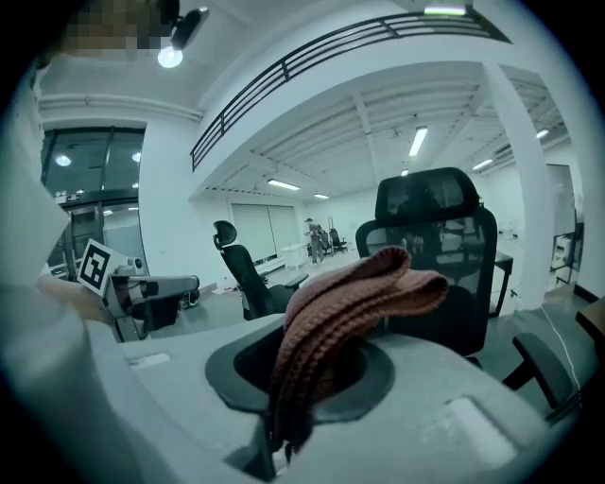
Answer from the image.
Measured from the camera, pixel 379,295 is 0.061 m away.
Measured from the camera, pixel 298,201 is 6.357 m away.
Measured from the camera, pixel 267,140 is 1.991 m away.
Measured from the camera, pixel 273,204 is 5.368 m away.
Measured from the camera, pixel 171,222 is 2.504 m away.
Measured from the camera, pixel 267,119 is 1.337 m away.
